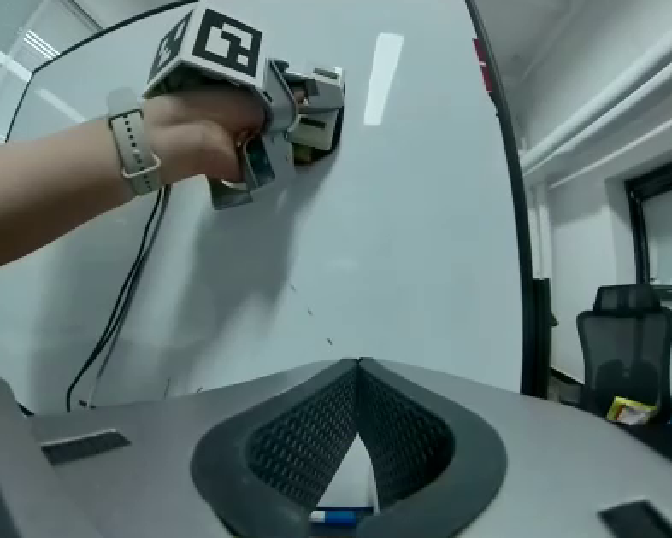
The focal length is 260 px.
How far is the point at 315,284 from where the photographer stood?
0.32 metres

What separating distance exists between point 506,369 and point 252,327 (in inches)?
13.31

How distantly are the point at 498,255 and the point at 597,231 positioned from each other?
214.8 cm

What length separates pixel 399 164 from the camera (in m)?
0.31

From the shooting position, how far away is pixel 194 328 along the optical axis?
1.071 feet

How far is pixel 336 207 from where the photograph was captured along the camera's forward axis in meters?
0.31

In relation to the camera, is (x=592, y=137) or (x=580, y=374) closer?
(x=592, y=137)

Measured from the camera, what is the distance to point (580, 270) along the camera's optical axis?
1627mm

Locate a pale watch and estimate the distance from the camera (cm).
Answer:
(132,146), 14.9 cm

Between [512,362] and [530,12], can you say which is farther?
[530,12]

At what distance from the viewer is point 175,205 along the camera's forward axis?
1.077ft

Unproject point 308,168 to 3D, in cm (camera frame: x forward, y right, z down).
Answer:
(31.6, -3.7, -12.9)

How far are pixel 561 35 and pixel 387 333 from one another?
2.95 meters

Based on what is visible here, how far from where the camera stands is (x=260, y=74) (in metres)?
0.16

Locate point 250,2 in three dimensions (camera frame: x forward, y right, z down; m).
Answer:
(0.322, -0.179, -0.482)

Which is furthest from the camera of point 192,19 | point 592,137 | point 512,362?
point 592,137

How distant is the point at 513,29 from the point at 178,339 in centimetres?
301.9

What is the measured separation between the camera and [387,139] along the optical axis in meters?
0.31
